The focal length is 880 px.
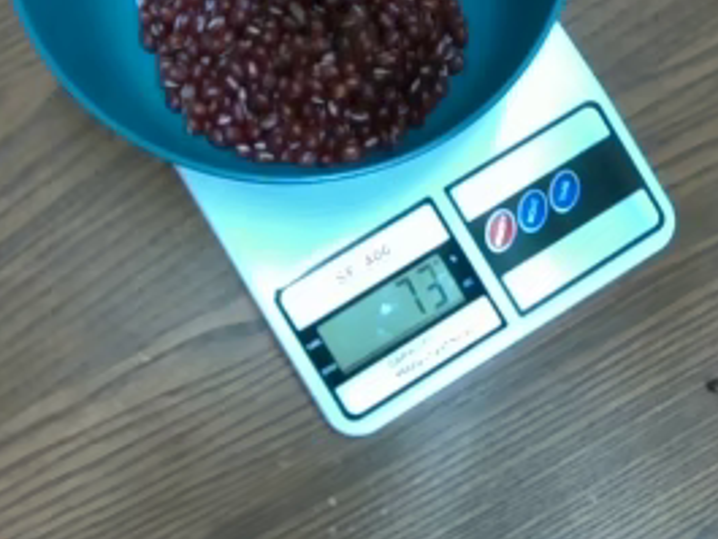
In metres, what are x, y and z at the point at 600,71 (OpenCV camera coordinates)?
(0.098, -0.081, 0.352)

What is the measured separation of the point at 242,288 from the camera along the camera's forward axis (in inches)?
13.40

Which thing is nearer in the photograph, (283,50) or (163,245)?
(283,50)

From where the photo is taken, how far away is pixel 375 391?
32.0 cm

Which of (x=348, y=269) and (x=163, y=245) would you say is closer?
(x=348, y=269)

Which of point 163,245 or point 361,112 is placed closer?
point 361,112

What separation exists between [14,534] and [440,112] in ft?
0.710

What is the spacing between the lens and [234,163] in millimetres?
289

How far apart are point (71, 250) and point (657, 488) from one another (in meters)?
0.241

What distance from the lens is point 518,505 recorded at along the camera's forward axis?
331mm

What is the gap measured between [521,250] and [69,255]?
0.172 meters

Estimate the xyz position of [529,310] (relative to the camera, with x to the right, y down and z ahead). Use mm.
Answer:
(64, 15, 325)

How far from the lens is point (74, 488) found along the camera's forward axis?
13.04 inches

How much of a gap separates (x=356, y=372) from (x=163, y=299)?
0.262 feet

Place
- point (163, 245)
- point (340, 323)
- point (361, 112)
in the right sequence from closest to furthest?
1. point (361, 112)
2. point (340, 323)
3. point (163, 245)

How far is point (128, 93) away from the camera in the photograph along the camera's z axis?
0.951 ft

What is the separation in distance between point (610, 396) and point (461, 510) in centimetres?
7.2

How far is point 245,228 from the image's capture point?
32.0 cm

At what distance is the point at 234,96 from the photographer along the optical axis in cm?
29.4

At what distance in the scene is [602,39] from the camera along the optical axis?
353mm

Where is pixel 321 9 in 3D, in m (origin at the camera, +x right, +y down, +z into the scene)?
(-0.013, -0.089, 0.300)

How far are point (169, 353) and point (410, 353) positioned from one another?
9.1 cm

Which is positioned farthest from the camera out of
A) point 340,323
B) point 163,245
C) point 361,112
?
point 163,245
